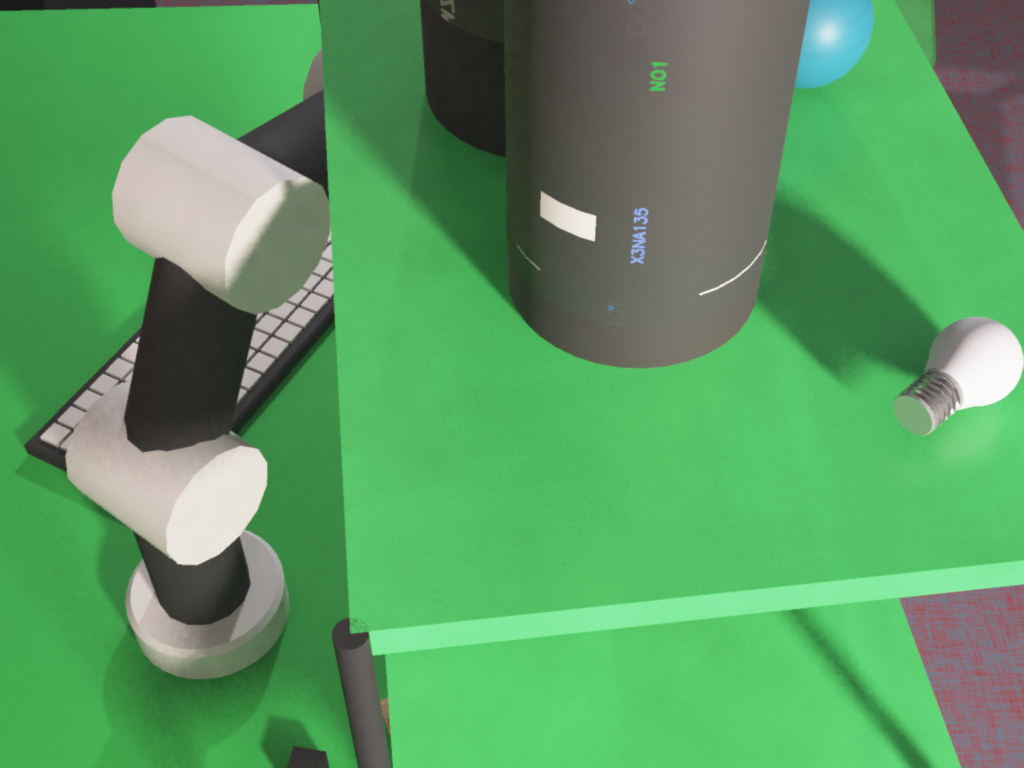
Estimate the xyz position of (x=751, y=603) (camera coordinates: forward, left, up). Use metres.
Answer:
(0.306, -0.054, -0.050)

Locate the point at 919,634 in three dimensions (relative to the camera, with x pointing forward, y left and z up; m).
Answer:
(1.823, -0.548, -0.337)

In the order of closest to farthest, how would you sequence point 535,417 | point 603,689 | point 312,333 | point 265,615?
1. point 535,417
2. point 603,689
3. point 265,615
4. point 312,333

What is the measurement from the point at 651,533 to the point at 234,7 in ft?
4.097

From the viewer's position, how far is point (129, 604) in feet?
2.963

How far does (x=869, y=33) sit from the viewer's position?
40.7 cm

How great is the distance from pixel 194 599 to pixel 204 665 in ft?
0.163

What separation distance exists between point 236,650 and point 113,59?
0.738m

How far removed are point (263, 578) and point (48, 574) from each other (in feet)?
0.547

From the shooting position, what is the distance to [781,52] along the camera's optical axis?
11.37 inches

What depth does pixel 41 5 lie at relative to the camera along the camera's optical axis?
1814 mm

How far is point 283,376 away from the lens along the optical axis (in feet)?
3.532

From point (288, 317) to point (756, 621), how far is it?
679 millimetres

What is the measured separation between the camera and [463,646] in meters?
0.498

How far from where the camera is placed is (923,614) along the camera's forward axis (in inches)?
72.58

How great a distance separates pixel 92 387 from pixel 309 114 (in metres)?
0.367

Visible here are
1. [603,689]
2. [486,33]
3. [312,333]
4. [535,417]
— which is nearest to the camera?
[535,417]

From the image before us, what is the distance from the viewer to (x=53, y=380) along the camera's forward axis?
108.3 centimetres

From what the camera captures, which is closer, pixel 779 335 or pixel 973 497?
pixel 973 497

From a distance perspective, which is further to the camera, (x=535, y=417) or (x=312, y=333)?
(x=312, y=333)

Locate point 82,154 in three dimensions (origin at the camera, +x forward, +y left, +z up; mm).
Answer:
(1274, 404, 216)

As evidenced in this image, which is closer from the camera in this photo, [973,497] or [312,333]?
[973,497]

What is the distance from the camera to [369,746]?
32.6 centimetres
